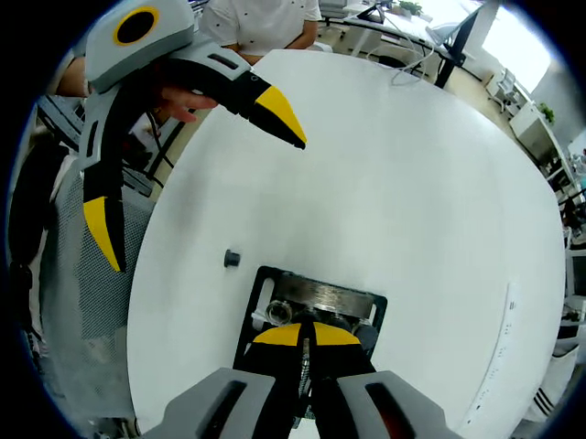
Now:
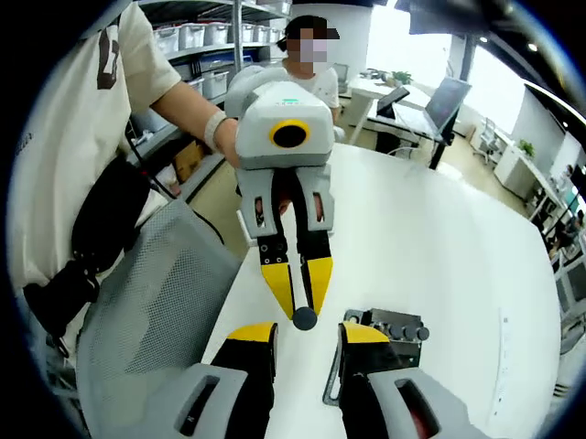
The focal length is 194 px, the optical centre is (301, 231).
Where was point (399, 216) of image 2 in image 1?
[378, 130]
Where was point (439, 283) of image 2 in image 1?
[433, 241]
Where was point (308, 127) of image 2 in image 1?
moved
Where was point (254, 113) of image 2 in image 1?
moved
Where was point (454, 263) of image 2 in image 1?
[461, 212]
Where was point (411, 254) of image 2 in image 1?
[391, 187]
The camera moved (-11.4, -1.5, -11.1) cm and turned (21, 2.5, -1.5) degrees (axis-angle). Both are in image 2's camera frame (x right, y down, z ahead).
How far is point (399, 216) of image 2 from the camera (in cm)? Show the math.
Same point in image 1: (378, 130)
Lens distortion: too large to triangulate
Depth ≈ 39.3 cm
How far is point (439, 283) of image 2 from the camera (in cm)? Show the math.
Same point in image 1: (433, 241)
Lens distortion: too large to triangulate
Depth ≈ 29.5 cm
